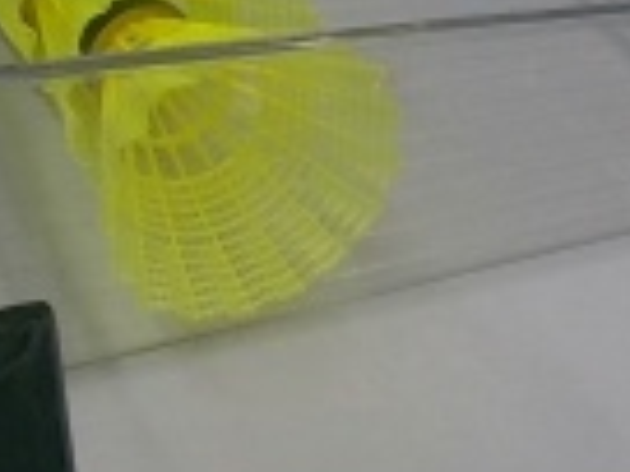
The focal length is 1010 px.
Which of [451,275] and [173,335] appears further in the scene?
[451,275]

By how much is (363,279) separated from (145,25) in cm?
7.4

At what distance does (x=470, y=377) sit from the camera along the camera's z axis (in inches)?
8.85

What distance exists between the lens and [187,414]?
0.21 metres

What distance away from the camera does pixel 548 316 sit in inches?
9.52

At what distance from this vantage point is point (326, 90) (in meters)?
0.18

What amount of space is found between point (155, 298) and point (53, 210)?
0.103ft

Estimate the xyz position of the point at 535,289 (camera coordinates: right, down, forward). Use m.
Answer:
(0.055, 0.013, 0.248)

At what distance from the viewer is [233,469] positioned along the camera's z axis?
201 mm

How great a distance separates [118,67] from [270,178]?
0.04m

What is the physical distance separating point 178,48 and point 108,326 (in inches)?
2.90

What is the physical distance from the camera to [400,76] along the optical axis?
0.18 metres

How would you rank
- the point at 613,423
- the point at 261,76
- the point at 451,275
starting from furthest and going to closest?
the point at 451,275 → the point at 613,423 → the point at 261,76

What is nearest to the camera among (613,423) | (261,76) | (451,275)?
(261,76)

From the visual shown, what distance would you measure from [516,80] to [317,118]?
0.04 metres

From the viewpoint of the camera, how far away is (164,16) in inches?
8.78

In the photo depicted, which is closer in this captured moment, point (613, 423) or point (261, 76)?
point (261, 76)

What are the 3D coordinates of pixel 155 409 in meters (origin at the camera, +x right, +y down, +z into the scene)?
(-0.032, 0.035, 0.209)

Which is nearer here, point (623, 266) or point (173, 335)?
point (173, 335)

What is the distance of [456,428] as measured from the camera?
214mm

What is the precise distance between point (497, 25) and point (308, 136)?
0.133 ft

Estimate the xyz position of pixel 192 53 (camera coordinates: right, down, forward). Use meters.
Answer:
(-0.019, -0.028, 0.162)

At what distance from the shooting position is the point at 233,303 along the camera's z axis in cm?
21.8
